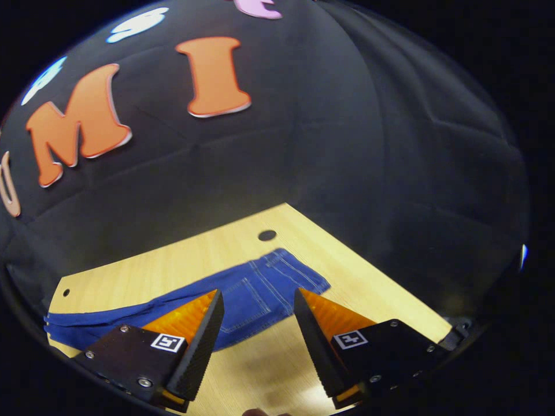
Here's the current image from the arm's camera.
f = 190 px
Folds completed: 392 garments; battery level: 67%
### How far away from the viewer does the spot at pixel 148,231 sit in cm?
45.4 centimeters.

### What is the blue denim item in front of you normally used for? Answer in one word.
Wearing

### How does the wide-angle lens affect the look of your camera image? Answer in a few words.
Curved, fisheye-like distortion

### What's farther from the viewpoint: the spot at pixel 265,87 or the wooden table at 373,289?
The spot at pixel 265,87.

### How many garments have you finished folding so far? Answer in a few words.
392 garments

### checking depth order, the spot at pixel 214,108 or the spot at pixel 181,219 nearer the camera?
The spot at pixel 214,108.

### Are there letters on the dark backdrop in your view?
Yes, there are letters on the dark backdrop.

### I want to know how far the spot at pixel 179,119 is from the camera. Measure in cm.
36.5 centimeters.

